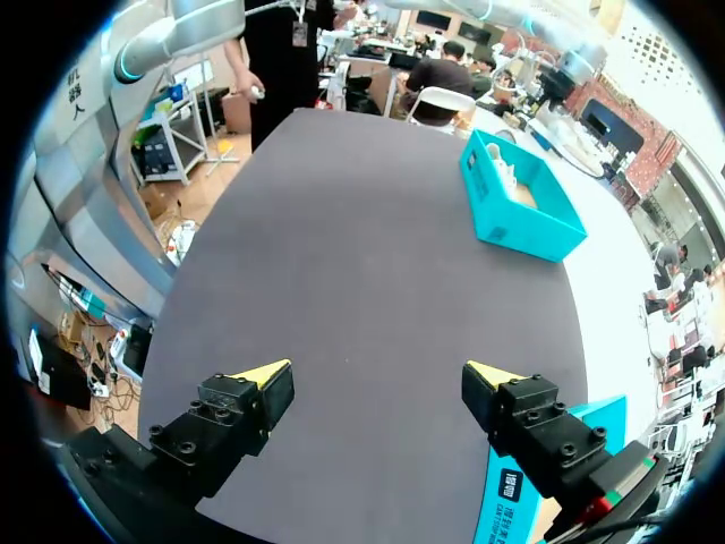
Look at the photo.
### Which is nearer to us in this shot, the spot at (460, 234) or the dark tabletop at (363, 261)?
The dark tabletop at (363, 261)

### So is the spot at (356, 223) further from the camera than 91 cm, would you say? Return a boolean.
False

